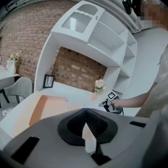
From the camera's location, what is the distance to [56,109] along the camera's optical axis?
29.6 cm

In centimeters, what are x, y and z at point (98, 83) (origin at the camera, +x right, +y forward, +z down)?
(15.3, 53.2, -0.5)

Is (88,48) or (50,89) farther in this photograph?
(50,89)

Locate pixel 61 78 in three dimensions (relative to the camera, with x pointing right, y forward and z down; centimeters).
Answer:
(-31.0, 64.1, -6.9)

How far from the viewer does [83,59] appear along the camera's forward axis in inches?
24.99

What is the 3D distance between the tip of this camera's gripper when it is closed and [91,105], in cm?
45.0

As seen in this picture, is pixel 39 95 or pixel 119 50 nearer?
pixel 39 95

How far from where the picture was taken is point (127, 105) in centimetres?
26.2

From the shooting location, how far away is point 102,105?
39.8 centimetres

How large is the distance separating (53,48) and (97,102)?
2.659ft

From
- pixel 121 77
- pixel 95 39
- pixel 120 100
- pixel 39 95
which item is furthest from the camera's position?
pixel 121 77

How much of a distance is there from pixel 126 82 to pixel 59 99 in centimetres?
83.3

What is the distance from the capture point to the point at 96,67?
705 millimetres

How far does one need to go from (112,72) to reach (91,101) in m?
0.434

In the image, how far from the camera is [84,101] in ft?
1.817

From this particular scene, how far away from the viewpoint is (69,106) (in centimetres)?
37.7

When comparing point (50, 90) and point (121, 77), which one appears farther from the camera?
point (121, 77)

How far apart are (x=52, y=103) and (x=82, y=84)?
478 mm

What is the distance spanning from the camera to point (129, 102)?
25.4 centimetres

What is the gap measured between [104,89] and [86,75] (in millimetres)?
330

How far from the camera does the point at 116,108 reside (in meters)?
0.322

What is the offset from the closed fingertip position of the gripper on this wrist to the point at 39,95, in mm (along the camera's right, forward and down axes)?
(-299, 148, 20)

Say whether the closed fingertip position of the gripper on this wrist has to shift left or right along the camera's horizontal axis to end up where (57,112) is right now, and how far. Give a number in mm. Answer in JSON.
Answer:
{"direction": "left", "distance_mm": 185}

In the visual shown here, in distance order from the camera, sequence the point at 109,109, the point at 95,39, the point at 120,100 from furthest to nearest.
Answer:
the point at 95,39 > the point at 109,109 > the point at 120,100

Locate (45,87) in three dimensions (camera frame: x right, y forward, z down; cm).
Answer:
(-43.2, 47.1, 4.2)

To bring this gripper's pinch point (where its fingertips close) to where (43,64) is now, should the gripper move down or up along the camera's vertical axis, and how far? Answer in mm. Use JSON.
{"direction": "up", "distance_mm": 219}

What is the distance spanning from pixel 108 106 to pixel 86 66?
555 millimetres
